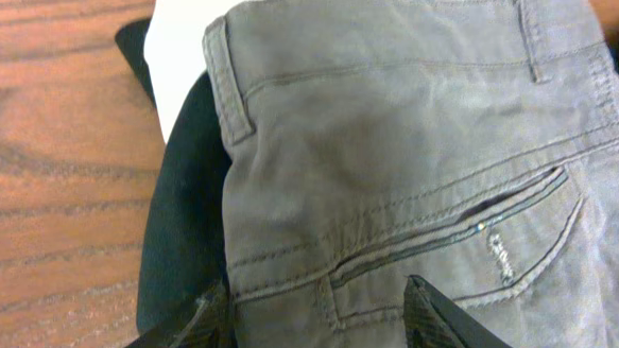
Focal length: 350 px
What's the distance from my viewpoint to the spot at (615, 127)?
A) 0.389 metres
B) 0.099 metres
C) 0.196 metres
C
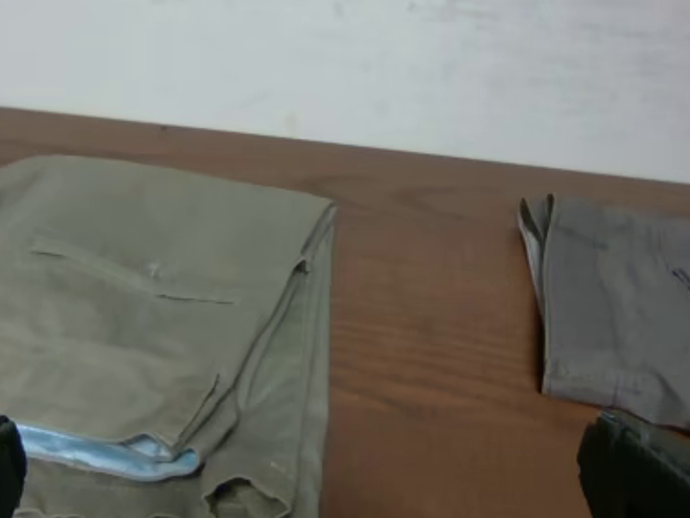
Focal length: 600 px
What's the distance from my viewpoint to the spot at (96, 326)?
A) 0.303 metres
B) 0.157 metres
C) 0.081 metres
A
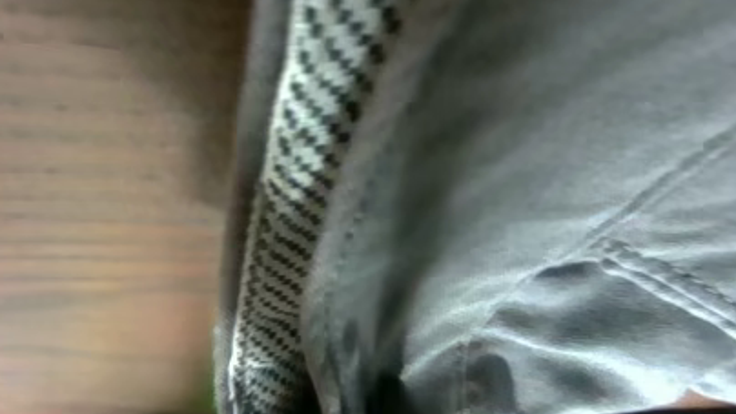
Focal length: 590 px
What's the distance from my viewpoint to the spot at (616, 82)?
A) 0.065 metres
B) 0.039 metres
A
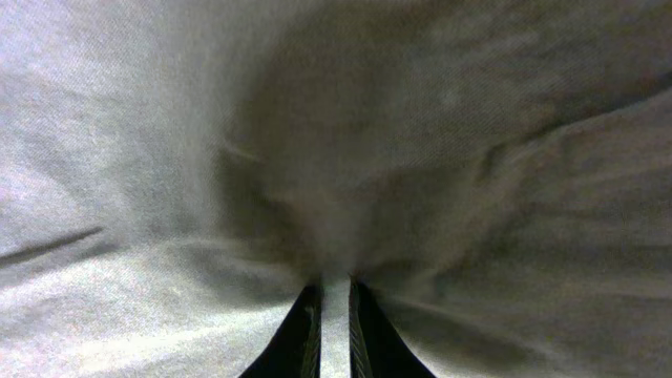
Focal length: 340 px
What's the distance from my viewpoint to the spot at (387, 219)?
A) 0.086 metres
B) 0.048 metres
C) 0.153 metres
A
